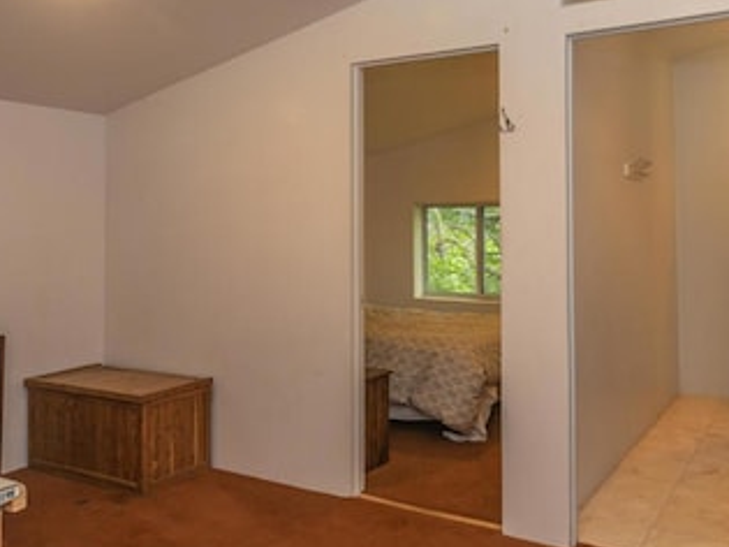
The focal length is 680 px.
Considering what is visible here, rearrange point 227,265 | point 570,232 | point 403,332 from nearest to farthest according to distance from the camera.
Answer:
1. point 570,232
2. point 227,265
3. point 403,332

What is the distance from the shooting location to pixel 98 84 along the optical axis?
370 centimetres

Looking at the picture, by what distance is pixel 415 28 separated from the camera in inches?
117

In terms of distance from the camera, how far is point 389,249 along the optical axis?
6.67 m

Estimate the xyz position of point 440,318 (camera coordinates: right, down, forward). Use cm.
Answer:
(59, 33, 510)

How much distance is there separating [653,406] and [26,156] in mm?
4112

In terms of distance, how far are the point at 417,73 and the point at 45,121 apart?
2268 mm

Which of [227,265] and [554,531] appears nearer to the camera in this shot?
[554,531]

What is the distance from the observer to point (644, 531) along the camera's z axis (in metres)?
2.87

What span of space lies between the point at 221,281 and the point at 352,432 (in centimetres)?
109

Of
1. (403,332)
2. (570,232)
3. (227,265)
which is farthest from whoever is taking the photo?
(403,332)

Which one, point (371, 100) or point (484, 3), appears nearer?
point (484, 3)

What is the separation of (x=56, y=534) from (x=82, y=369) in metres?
1.22

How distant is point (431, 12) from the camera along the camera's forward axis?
2916mm

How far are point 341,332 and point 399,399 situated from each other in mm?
1169

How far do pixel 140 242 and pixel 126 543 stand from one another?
170 centimetres

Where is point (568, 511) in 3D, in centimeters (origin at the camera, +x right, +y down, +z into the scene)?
(82, 93, 271)

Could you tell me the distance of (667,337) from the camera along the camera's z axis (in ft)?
16.0

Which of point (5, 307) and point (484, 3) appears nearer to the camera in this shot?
point (484, 3)

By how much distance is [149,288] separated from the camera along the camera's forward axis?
4054mm

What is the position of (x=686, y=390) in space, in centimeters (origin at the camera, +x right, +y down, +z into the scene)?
(256, 92, 523)

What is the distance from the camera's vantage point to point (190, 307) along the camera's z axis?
12.7 ft

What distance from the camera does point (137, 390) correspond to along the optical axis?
3551 millimetres
